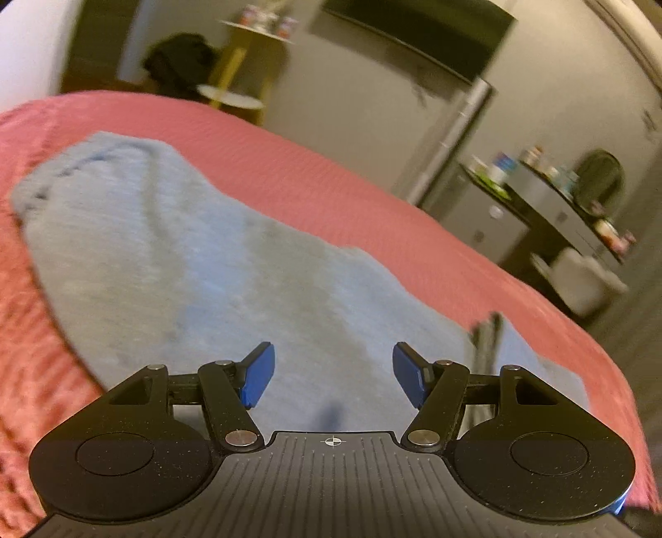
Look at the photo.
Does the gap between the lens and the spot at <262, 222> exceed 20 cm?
Yep
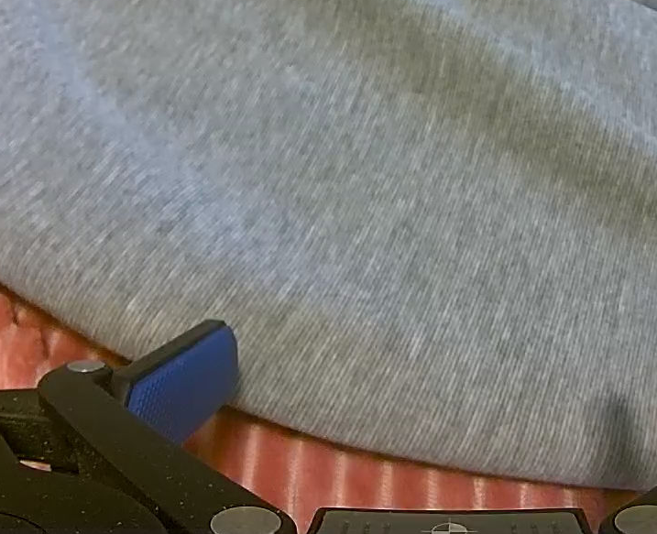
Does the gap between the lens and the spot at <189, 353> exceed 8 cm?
Yep
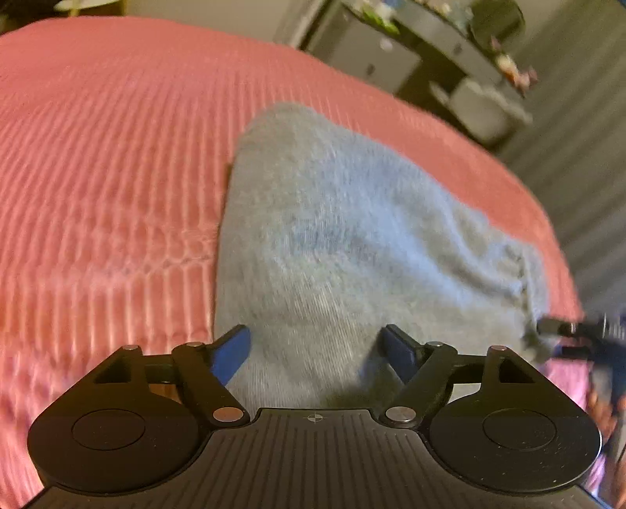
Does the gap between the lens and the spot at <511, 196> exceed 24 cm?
Yep
